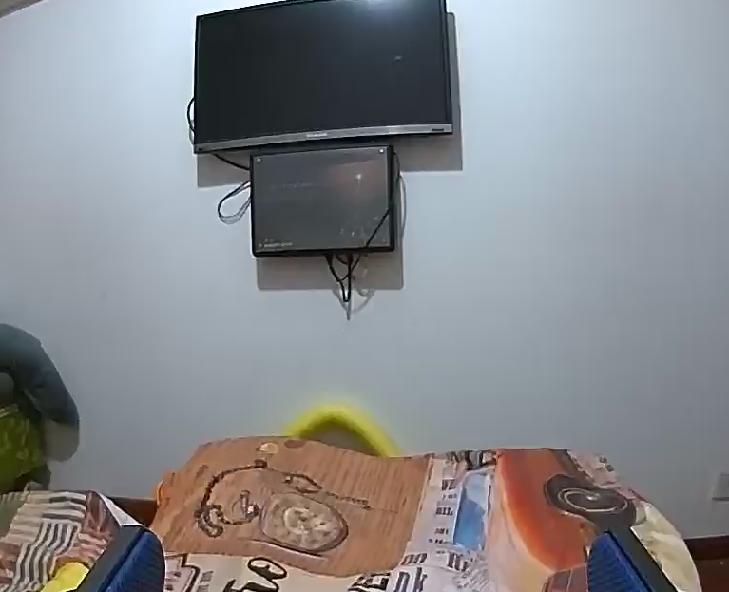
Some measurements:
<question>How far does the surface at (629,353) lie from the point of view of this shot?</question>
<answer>154.4 centimeters.</answer>
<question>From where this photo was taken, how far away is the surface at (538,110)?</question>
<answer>154.3 centimeters.</answer>
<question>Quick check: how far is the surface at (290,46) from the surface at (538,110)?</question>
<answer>71.0 centimeters.</answer>
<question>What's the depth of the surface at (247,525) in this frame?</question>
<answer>77.3 centimeters.</answer>
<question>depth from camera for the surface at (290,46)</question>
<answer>155.4 centimeters.</answer>
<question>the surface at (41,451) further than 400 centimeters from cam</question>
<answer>No.</answer>
